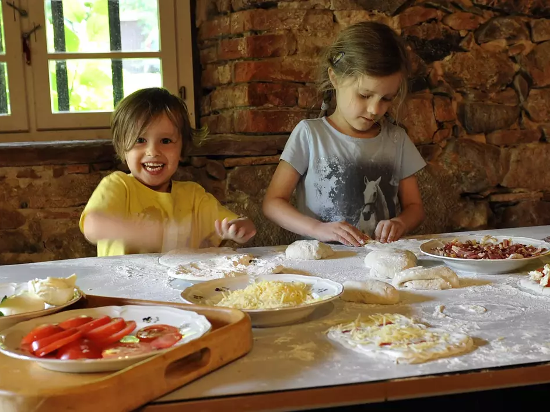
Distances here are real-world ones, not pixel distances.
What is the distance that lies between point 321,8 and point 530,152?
102 cm

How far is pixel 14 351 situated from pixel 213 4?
2045 mm

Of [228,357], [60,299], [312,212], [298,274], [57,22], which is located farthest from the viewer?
[57,22]

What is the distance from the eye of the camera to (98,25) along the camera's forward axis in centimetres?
284

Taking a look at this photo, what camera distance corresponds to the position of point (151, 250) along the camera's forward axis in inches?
79.7

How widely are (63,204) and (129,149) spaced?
742 mm

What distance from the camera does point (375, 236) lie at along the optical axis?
1.94 metres

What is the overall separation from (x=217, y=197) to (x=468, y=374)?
6.06ft

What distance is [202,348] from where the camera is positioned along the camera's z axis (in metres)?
0.98

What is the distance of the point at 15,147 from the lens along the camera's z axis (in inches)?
103

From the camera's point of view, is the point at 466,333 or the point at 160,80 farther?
the point at 160,80

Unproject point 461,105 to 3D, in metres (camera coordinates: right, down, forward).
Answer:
(0.72, -0.39, 2.81)

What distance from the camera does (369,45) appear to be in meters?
2.14

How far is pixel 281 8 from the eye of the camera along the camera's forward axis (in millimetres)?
2608

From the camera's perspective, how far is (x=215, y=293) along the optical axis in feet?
4.41

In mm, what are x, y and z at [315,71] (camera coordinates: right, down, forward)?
(147, -486, 2666)

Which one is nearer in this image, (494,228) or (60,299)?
(60,299)

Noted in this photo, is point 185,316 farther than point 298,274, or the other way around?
point 298,274

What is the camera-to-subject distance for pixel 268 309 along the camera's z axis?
1161 millimetres

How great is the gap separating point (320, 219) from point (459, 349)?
1.35 m

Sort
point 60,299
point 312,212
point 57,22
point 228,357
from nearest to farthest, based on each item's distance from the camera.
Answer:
point 228,357
point 60,299
point 312,212
point 57,22

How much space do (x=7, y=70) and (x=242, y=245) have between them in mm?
1094

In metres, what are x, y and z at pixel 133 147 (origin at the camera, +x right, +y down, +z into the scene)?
(-0.39, -0.16, 2.04)
